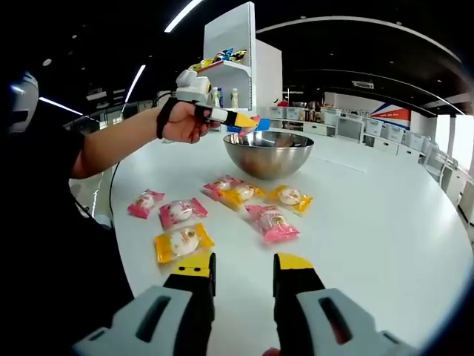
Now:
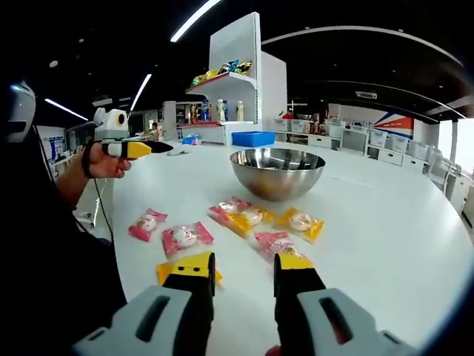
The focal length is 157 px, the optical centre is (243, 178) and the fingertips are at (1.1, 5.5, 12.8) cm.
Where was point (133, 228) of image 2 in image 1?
[132, 207]
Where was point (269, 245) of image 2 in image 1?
[259, 216]
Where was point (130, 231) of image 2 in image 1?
[129, 210]
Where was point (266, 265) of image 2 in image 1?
[256, 235]
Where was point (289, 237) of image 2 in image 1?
[278, 209]
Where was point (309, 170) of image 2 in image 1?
[298, 147]
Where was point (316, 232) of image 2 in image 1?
[305, 206]
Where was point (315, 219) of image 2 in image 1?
[304, 195]
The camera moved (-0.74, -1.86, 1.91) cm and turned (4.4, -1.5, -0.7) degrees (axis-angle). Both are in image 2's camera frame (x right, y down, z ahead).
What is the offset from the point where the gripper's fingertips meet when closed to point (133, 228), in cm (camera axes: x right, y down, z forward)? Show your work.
Same point in image 1: (132, 207)
Lens distortion: too large to triangulate
Depth ≈ 20.4 cm
Right of the camera ≈ -18.4 cm
Down from the camera ≈ 8.4 cm
From the fingertips = (right, down, depth) - fingertips = (-18.4, 8.4, 20.4) - (1.1, 5.5, 12.8) = (-19.5, 2.9, 7.6) cm
Would the fingertips close on that exact spot? no
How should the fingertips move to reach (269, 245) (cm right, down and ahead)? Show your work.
Same point in image 1: (259, 216)
Lens distortion: too large to triangulate
Depth ≈ 18.5 cm
Right of the camera ≈ 3.2 cm
Down from the camera ≈ 8.6 cm
From the fingertips = (right, down, depth) - fingertips = (3.2, 8.6, 18.5) - (1.1, 5.5, 12.8) = (2.1, 3.1, 5.7) cm
Would the fingertips close on that exact spot? no
